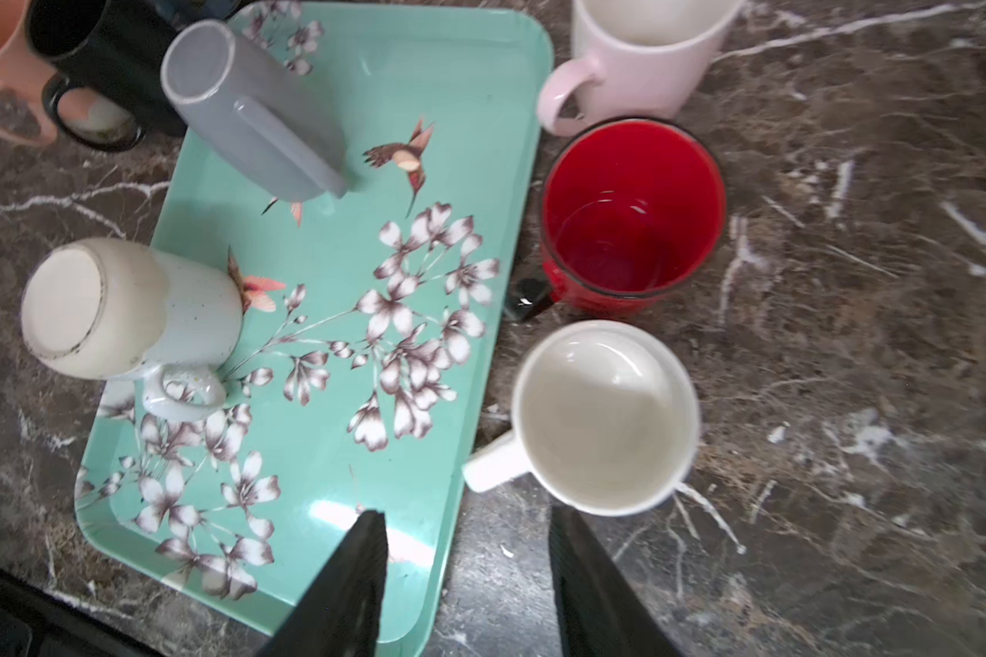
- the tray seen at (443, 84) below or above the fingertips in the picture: above
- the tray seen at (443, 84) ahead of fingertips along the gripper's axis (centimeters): 29.5
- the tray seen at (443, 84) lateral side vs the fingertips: left
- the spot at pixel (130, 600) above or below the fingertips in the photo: below
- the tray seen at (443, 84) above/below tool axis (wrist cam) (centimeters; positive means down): -9.9
